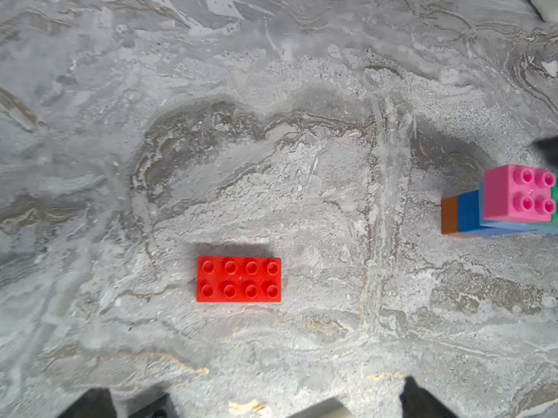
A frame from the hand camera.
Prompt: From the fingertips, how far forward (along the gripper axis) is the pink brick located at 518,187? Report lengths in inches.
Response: 5.1

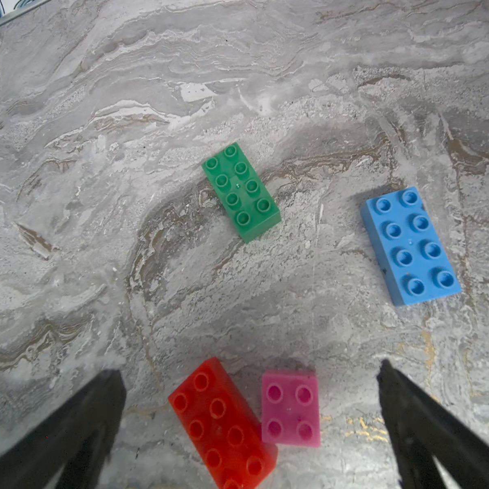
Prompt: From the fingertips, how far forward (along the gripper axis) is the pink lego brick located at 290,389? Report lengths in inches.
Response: 1.5

